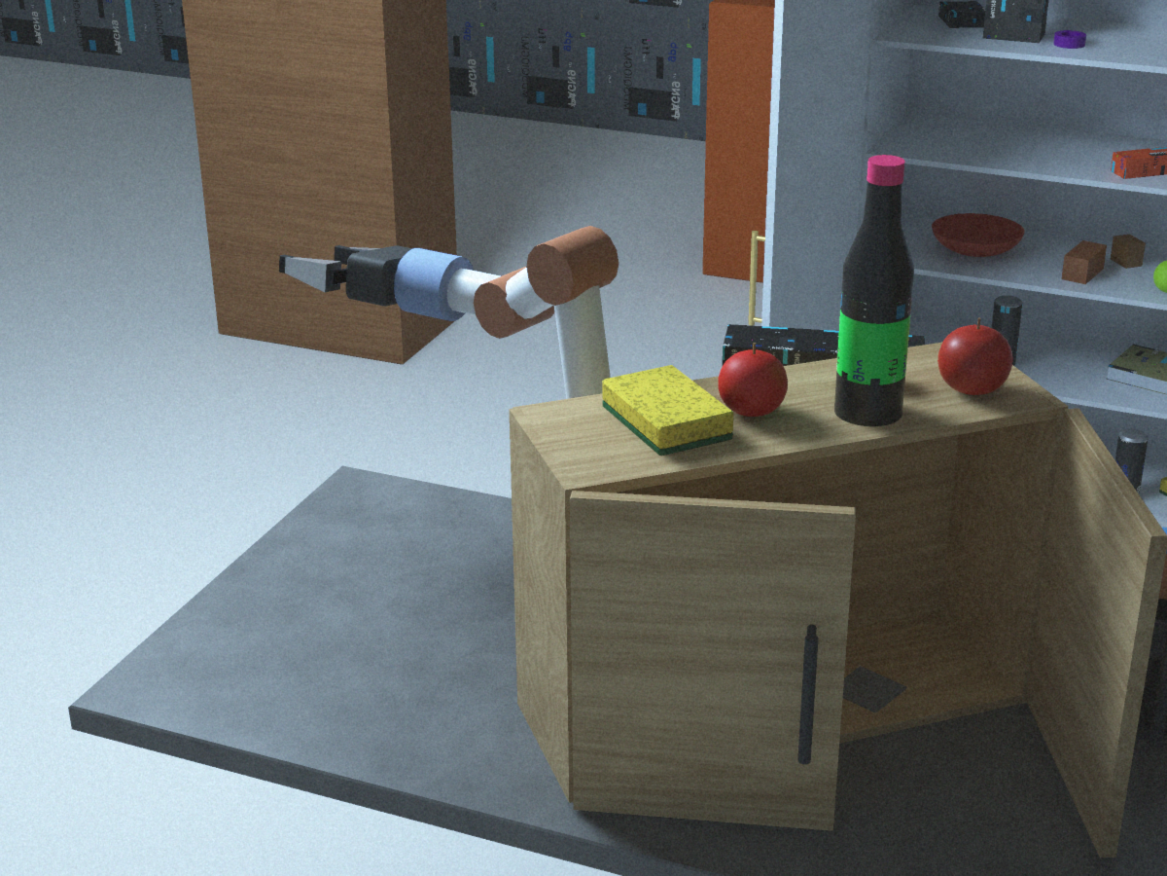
distance from camera to the sponge at (667, 410)?
~1.50m
depth from camera for the tile at (870, 689)
~1.70m
Pixel (889, 292) or pixel (842, 229), which one's closer?
pixel (889, 292)
camera to the bottle at (875, 305) distance pls
~1.48m
